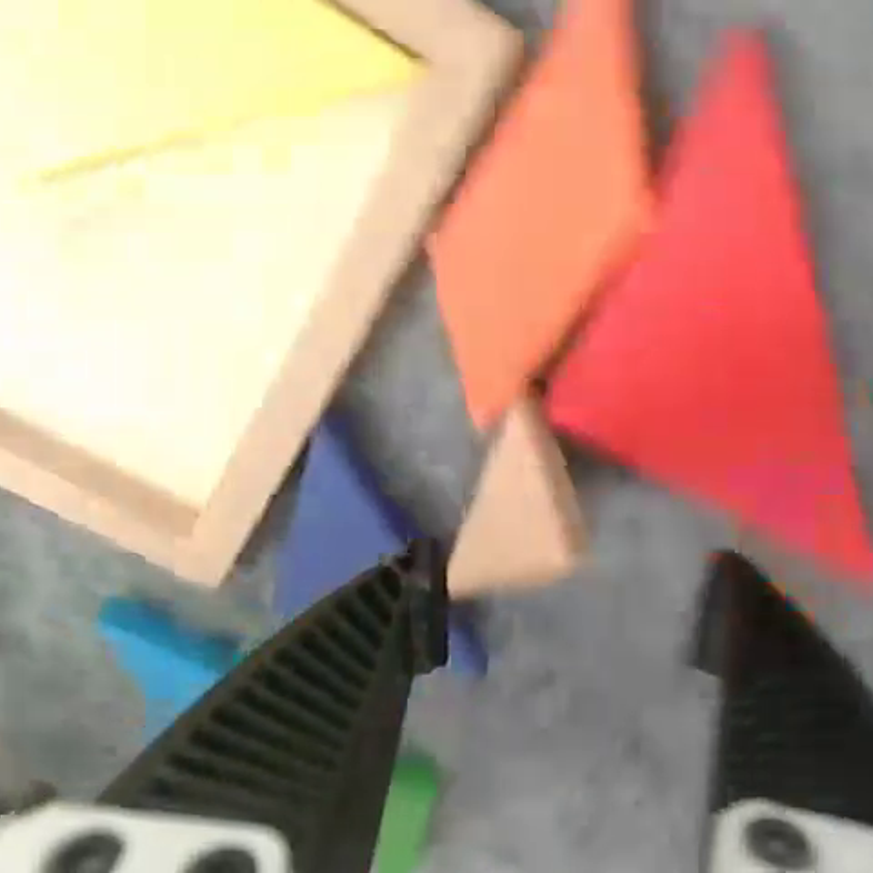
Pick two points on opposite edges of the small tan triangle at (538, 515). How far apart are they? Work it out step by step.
Physical span ~ 2.3 cm
Edges: (474, 492), (585, 532)
Span in the image = sqrt((585 - 474)**2 + (532 - 492)**2) = 118 px
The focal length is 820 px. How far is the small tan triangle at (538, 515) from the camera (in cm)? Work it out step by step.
Distance = focal length * physical span / span in the image = 820 * 2.3 / 118 = 16.0 cm
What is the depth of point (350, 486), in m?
0.16
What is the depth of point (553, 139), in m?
0.13
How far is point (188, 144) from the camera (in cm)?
13.5
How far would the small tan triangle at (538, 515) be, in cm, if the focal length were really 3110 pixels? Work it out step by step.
Distance = focal length * physical span / span in the image = 3110 * 2.3 / 118 = 60.6 cm
